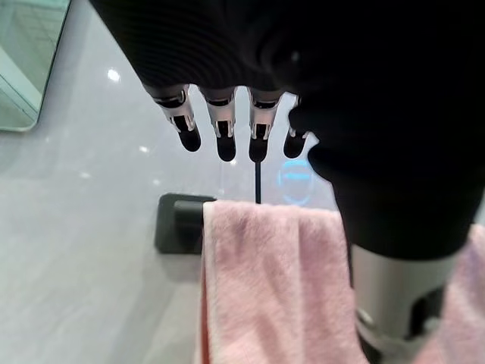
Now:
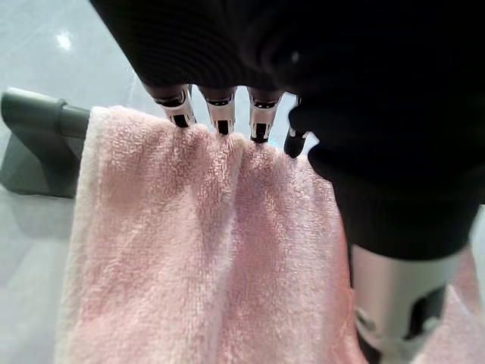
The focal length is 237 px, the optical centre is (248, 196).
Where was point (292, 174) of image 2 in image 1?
hidden
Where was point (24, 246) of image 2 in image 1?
[171, 288]
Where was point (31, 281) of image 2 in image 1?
[177, 312]
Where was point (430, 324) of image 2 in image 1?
on the gripper
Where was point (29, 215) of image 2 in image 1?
[172, 267]
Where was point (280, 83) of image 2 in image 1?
on the gripper
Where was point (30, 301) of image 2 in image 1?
[178, 325]
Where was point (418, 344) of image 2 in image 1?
on the gripper
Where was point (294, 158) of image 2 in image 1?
hidden
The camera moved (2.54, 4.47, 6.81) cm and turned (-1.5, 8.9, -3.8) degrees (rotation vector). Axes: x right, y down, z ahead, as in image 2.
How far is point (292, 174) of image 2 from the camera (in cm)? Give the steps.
Same point in image 1: hidden, so can't triangulate
Depth ~ 16.3 cm
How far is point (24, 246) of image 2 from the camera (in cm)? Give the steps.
Same point in image 1: (171, 288)
Lens distortion: small
With the camera's turn undone = (171, 288) rotated by (1.5, -8.9, 3.8) degrees = (123, 280)
Disparity in x = 123 - 24 = 99 px
Pixels from centre = 123 - 248 = -125 px
Depth = (focal length * move right - pixels from centre * move ahead) / disparity = (237 * 2.54 - (-125) * 6.81) / 99 = (601.98 - (-851.25)) / 99 = 1453.23 / 99 = 14.7 cm
